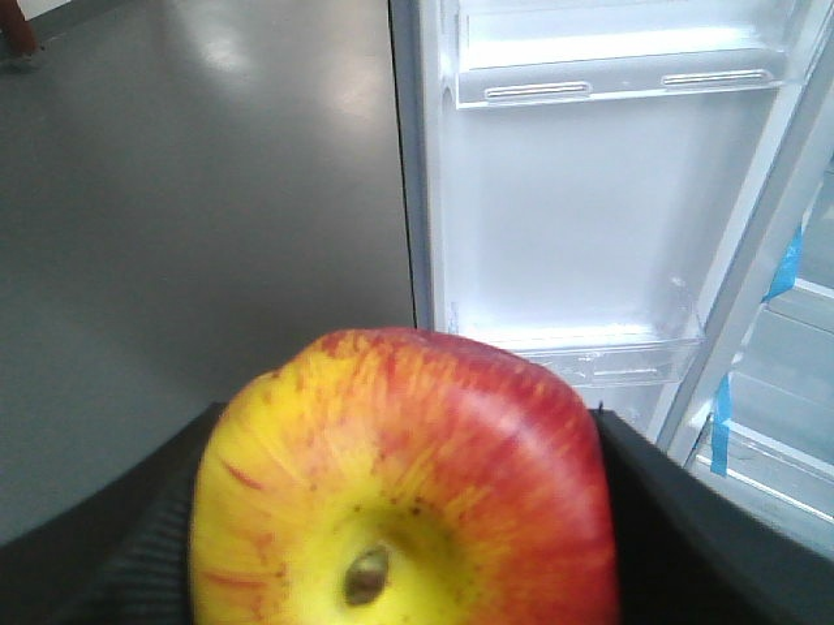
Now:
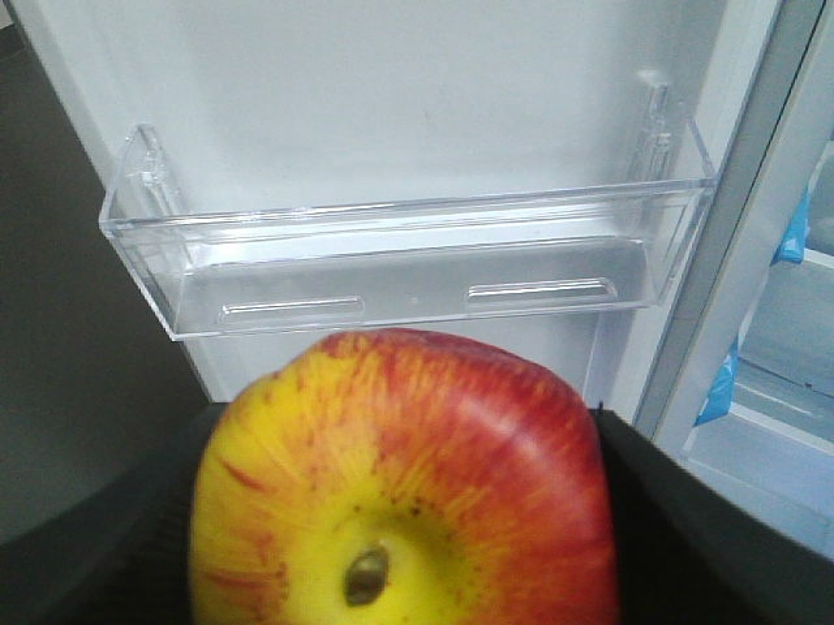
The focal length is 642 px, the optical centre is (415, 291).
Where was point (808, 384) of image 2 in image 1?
out of view
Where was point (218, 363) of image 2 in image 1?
[442, 165]
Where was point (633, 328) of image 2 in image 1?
[761, 139]
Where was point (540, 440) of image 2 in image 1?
moved
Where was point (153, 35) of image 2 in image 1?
out of view
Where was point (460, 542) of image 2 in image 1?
moved
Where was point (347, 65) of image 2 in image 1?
out of view
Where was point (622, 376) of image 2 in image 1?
[744, 189]
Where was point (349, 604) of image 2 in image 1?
moved
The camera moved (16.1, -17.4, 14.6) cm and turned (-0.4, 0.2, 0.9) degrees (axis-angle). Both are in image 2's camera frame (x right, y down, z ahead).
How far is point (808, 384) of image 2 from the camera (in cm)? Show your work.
In image 1: out of view, so can't triangulate
Depth by eye ≈ 114.9 cm
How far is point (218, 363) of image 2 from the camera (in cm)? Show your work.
In image 1: (442, 165)
Lens distortion: small
With the camera's turn undone = (442, 165) rotated by (0.4, -0.2, -0.9) degrees = (438, 160)
Parallax in x = 438 - 218 = 220 px
Pixels from centre = 438 - 415 = 23 px
Depth = (focal length * move right - pixels from centre * move ahead) / parallax = (642 * 16.1 - 23 * 14.6) / 220 = (10336.2 - 335.8) / 220 = 10000.4 / 220 = 45.5 cm
